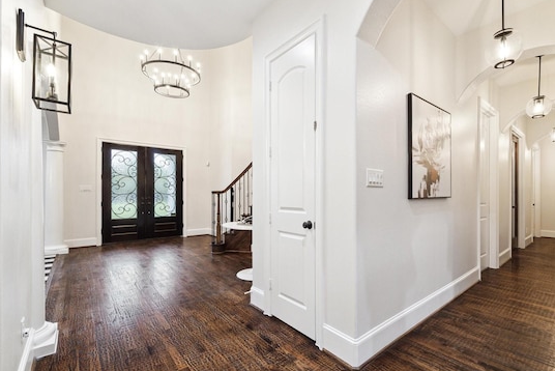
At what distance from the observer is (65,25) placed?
6.41 meters

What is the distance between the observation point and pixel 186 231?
7.72m

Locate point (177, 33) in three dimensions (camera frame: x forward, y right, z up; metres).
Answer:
(3.29, -1.14, 1.75)

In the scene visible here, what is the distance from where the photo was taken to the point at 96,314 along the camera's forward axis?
9.10ft

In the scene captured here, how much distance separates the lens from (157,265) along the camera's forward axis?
15.1ft

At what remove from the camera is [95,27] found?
3.24 m

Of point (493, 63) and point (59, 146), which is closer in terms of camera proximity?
point (493, 63)

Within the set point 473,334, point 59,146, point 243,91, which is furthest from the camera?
point 243,91

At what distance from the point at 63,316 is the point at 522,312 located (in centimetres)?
461

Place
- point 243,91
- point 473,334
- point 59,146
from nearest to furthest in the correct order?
1. point 473,334
2. point 59,146
3. point 243,91

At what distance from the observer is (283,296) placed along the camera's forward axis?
2.48 meters

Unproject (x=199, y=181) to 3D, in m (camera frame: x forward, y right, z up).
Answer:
(8.05, -2.24, 0.09)

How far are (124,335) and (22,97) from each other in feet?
6.28

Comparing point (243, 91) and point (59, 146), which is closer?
point (59, 146)

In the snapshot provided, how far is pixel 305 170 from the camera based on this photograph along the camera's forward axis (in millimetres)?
2269

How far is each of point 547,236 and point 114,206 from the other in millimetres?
11674

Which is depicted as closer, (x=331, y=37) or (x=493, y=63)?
(x=331, y=37)

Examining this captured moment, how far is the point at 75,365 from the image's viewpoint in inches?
77.0

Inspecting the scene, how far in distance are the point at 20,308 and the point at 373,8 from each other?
2909mm

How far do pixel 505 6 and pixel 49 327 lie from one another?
521 cm

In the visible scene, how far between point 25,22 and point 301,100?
6.19 ft

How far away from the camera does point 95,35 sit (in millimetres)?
6691

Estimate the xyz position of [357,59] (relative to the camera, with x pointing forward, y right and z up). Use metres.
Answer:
(1.91, 0.57, 0.88)
